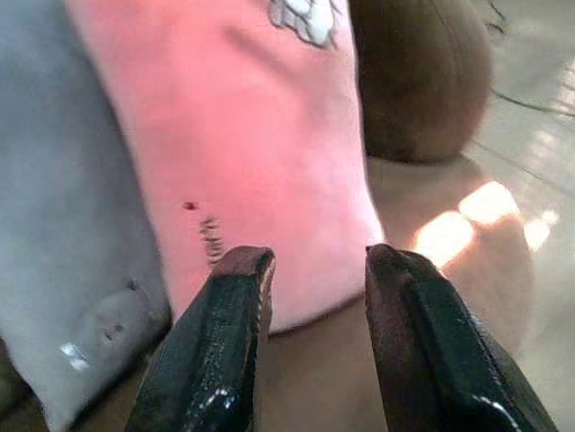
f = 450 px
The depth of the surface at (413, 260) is 3 inches.
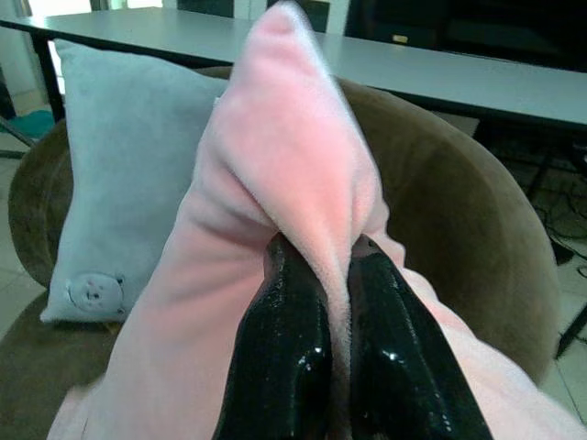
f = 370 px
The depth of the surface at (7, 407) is 19 inches.
